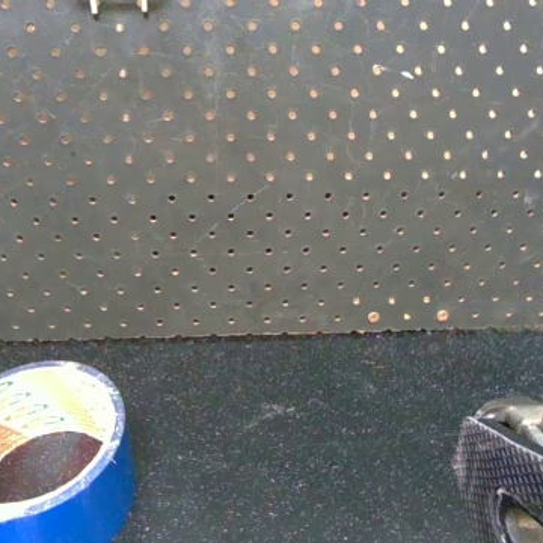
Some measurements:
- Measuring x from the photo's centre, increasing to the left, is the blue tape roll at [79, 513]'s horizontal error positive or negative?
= positive
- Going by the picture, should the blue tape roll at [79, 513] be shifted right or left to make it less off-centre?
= right
